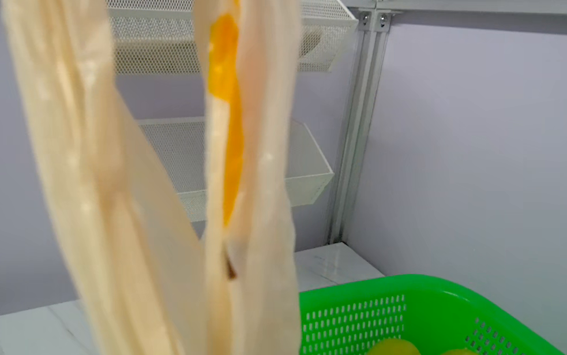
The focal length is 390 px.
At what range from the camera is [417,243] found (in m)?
0.635

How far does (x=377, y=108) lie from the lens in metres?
0.688

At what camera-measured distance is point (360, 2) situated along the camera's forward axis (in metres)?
0.620

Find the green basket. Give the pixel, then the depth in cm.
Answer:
(350, 327), 45.0 cm

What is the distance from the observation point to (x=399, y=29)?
63.8cm

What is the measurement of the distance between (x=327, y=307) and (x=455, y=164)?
276 millimetres

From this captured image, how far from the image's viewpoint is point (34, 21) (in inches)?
2.23

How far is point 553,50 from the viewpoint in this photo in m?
0.474

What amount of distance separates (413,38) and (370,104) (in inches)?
4.47

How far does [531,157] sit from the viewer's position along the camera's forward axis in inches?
19.56

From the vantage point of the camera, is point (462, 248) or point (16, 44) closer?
point (16, 44)

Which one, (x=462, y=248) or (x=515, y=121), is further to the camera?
(x=462, y=248)

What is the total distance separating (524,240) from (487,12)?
253 mm

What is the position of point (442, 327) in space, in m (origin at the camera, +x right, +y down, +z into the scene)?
(0.175, 0.161, 0.472)

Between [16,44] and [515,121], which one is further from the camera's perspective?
[515,121]

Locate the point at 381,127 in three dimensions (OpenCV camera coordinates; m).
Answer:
(0.154, -0.076, 0.682)

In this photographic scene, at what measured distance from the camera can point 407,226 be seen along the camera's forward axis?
25.58 inches

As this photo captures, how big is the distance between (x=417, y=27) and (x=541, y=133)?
223 mm
